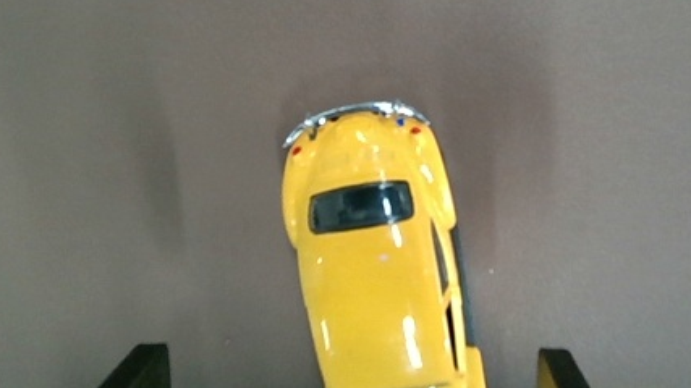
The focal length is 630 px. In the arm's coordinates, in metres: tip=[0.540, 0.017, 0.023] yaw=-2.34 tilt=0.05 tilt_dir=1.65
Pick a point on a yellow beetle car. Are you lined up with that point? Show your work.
Yellow beetle car: pixel (366, 189)
Going straight down, the gripper lands at: (359, 362)
Error right in the image: about 0.003 m
Error up in the image: about 0.046 m
Image right, in the arm's axes = (cos(yaw), sin(yaw)) = (cos(-2.34), sin(-2.34)) = (-0.696, -0.718)
Image up, in the arm's axes = (-sin(yaw), cos(yaw)) = (0.718, -0.696)
Move = error right * image right + error up * image up = 0.003 * (-0.696, -0.718) + 0.046 * (0.718, -0.696) = (0.031, -0.034) m
Goal = tip + move = (0.540, 0.017) + (0.031, -0.034) = (0.571, -0.017) m
Distance to move = sqrt(0.031^2 + (-0.034)^2) = 0.046 m
Lined up (within 0.02 m)? 0.046 >= 0.02, so no
